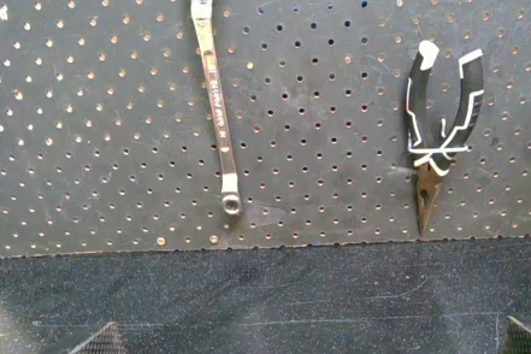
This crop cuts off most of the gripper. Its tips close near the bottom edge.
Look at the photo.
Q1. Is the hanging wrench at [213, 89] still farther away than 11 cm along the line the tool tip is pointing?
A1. yes

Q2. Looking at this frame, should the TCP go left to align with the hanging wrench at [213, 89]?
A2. yes

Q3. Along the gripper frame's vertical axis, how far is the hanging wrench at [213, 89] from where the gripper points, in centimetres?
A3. That's 1.5 cm up, gripper frame.

